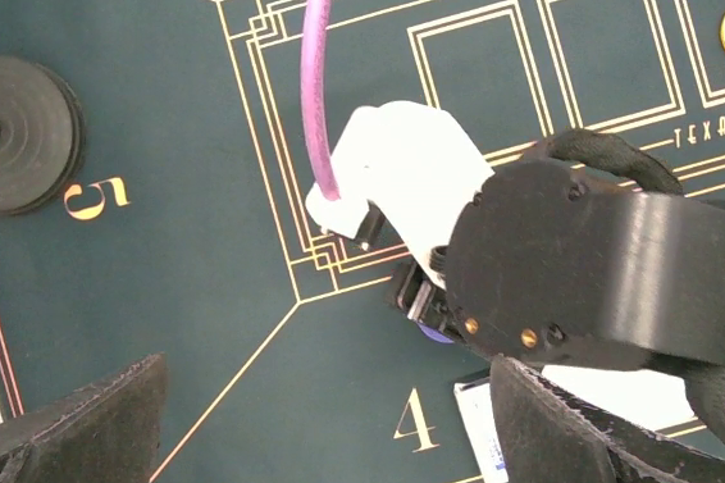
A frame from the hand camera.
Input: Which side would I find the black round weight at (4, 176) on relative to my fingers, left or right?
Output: left
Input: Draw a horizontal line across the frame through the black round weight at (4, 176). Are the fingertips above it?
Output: no
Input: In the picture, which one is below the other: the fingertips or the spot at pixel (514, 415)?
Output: the spot at pixel (514, 415)
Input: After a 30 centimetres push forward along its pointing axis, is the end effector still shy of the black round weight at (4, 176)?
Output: no
